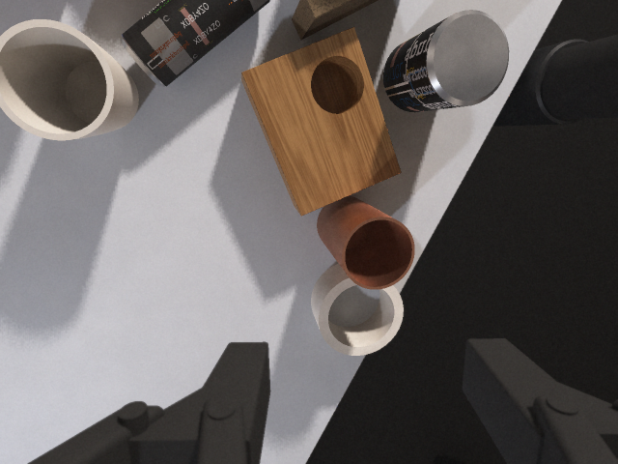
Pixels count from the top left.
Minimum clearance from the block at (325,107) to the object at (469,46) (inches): 1.1
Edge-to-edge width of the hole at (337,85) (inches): 2.0
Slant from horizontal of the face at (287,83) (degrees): 0
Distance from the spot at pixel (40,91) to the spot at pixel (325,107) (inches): 10.0
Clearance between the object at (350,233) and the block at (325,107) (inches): 0.4
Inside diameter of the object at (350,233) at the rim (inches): 2.4
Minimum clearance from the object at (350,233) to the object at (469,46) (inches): 4.2
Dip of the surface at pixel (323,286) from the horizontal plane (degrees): 90
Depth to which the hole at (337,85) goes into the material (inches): 1.6
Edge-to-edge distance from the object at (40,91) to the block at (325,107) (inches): 3.8
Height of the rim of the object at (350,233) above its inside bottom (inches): 4.5
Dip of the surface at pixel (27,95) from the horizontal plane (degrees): 87
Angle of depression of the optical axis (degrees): 73
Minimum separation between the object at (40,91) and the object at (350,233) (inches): 8.2
